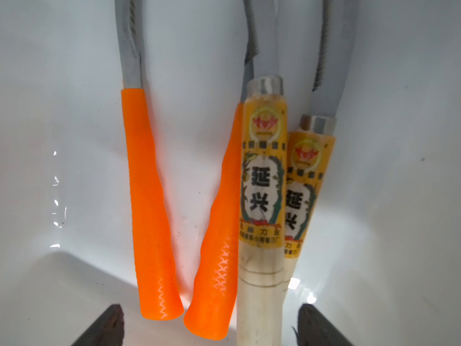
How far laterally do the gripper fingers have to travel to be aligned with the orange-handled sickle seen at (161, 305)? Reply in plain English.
To be in line with the orange-handled sickle seen at (161, 305), the fingertips should slide 2.9 cm to the left.
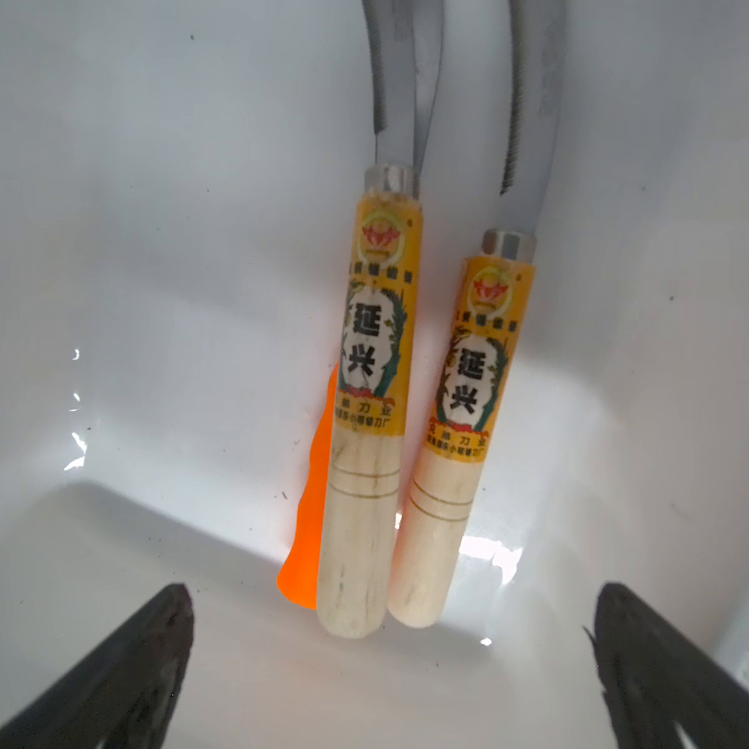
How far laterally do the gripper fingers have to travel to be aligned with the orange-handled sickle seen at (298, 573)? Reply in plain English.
To be in line with the orange-handled sickle seen at (298, 573), the fingertips should slide 3.4 cm to the left.
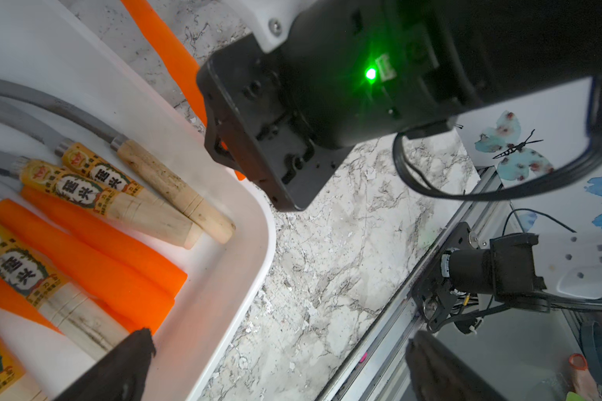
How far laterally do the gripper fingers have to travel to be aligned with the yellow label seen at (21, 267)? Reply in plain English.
To be in line with the yellow label seen at (21, 267), the fingertips should slide 17.6 cm to the left.
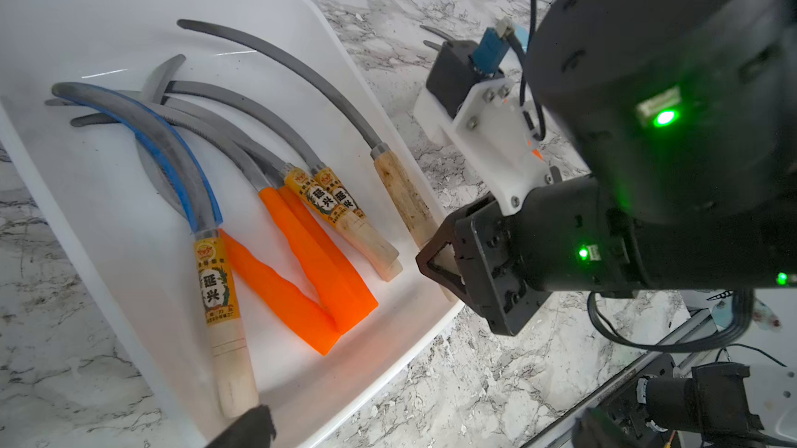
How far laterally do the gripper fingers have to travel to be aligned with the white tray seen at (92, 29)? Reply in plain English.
To be in line with the white tray seen at (92, 29), the fingertips should slide 25.8 cm to the left.
